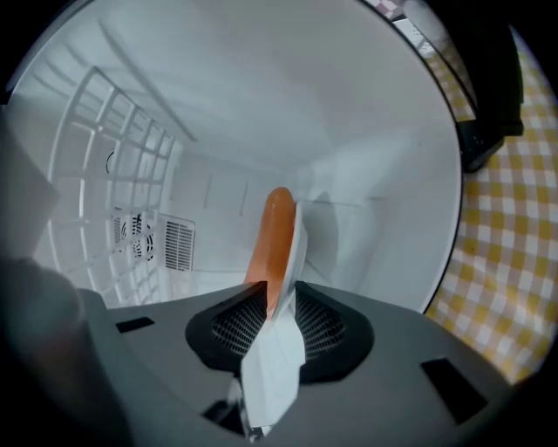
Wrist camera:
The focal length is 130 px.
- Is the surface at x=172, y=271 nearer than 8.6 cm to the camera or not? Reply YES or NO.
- NO
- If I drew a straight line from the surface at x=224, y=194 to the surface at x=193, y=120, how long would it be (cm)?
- 9.8 cm
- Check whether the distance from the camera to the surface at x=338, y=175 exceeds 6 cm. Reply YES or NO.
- YES
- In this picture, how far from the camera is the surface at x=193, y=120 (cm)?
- 9.8 cm
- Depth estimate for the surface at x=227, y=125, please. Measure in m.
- 0.105 m
